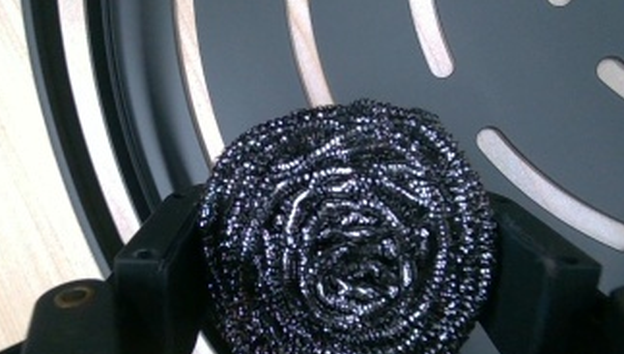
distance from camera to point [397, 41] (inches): 5.5
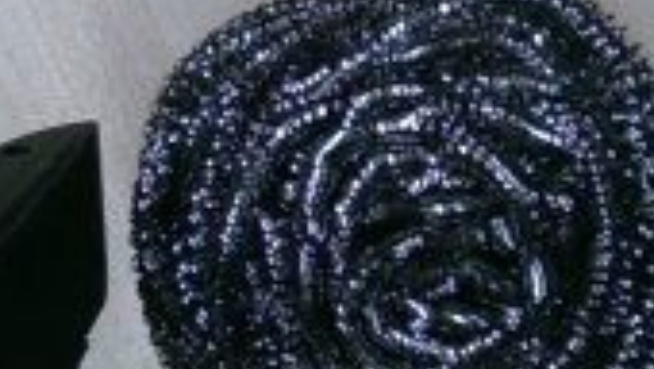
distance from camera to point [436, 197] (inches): 3.0
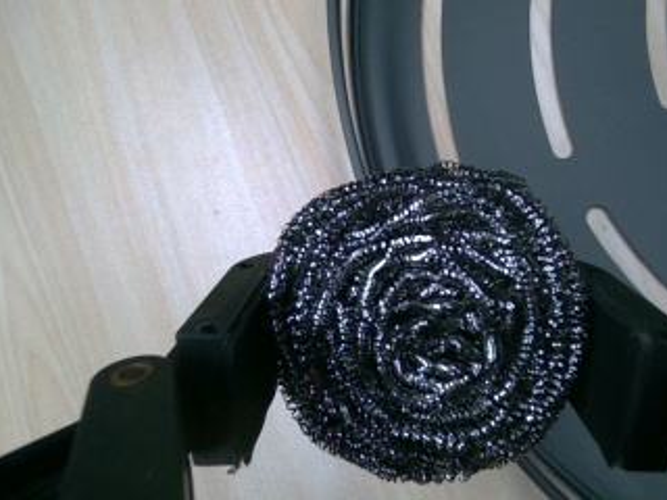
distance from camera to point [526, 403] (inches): 2.5
